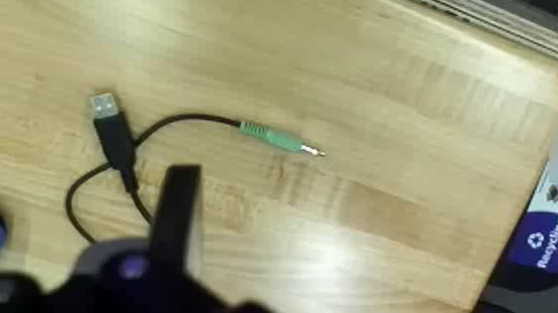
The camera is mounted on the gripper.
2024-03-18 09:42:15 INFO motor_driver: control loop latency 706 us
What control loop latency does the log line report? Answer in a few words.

706 us

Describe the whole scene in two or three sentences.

A light wooden surface holds a black cable with a USB plug and a green audio plug. A dark, blurry shape, probably part of the gripper, reaches in from the bottom left. At the right edge there is a dark area with a blue and white label that has a recycling symbol on it.

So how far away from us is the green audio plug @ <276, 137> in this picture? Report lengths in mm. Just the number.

396

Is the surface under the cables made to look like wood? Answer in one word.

Yes

